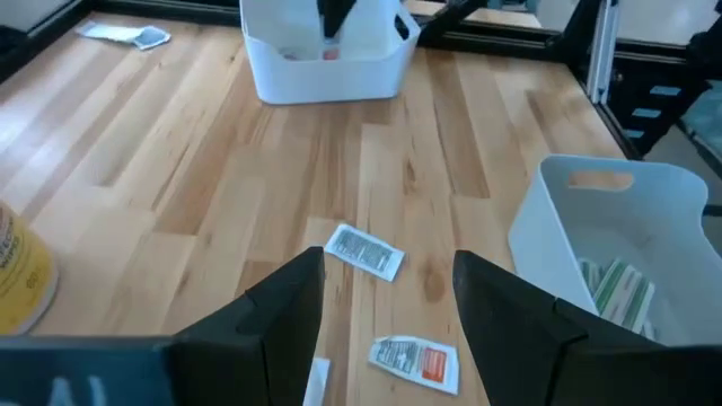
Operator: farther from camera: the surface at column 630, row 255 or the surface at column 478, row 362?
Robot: the surface at column 630, row 255
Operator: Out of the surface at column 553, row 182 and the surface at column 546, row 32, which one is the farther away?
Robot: the surface at column 546, row 32
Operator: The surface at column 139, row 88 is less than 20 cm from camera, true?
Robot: nope
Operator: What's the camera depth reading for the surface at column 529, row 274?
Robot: approx. 29 cm
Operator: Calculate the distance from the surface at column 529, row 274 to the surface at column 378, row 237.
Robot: approx. 13 cm
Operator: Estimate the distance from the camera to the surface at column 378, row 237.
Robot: approx. 32 cm
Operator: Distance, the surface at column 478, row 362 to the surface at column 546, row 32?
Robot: approx. 65 cm
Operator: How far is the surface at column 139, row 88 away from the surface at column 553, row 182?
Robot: approx. 46 cm
